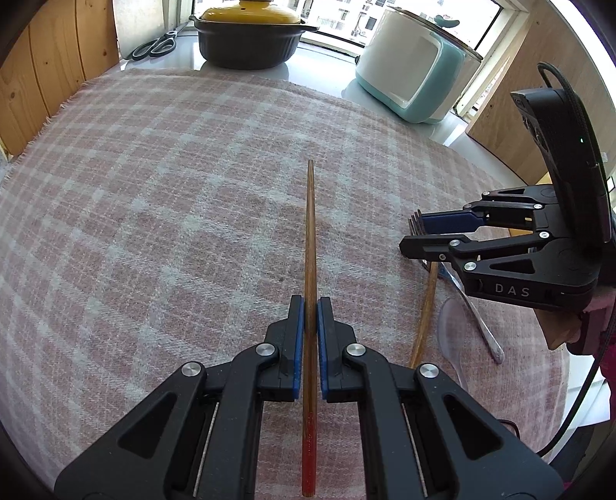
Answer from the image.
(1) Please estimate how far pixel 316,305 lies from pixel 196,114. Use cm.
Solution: 21.2
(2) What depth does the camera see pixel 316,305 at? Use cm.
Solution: 11.6
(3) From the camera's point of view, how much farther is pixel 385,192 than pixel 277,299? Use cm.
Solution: 6.2
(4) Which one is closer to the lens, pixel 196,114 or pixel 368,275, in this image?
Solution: pixel 368,275
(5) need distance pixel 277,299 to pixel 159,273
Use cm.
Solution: 7.7
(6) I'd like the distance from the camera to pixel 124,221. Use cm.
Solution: 13.3
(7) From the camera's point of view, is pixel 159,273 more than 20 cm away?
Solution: Nope.
